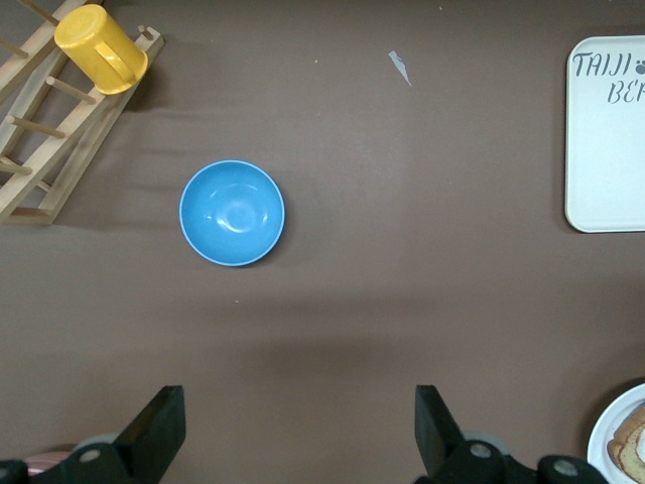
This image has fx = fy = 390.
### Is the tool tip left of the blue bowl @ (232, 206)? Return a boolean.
False

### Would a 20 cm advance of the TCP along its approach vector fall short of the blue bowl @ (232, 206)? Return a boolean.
True

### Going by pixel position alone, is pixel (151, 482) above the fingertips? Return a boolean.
False

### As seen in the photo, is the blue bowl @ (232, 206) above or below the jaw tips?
Above

